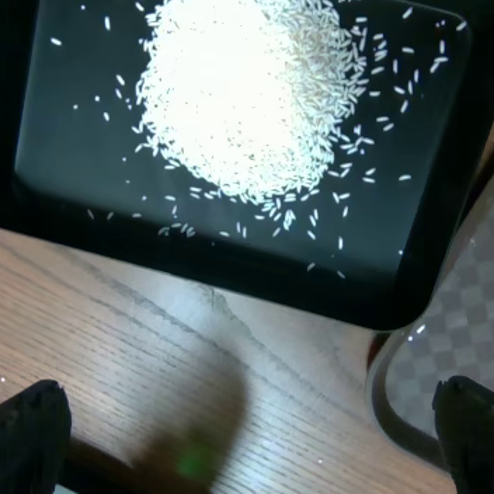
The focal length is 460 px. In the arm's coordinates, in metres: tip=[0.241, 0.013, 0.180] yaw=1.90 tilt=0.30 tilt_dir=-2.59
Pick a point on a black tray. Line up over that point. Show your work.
Black tray: at (45, 177)
Going straight down, the gripper lands at: (267, 248)
Offset right in the picture ≈ -0.140 m
Offset up in the picture ≈ 0.042 m
Picture right, in the arm's axes = (cos(yaw), sin(yaw)) = (cos(1.90), sin(1.90)) = (-0.323, 0.946)
Picture up, in the arm's axes = (-sin(yaw), cos(yaw)) = (-0.946, -0.323)
Move = offset right · picture right + offset up · picture up = -0.140 · (-0.323, 0.946) + 0.042 · (-0.946, -0.323) = (0.005, -0.146) m
Target = tip + move = (0.241, 0.013) + (0.005, -0.146) = (0.246, -0.133) m
Distance to move = √(0.005² + (-0.146)²) = 0.146 m
Lined up before moving (within 0.02 m)? 0.146 ≥ 0.02, so no
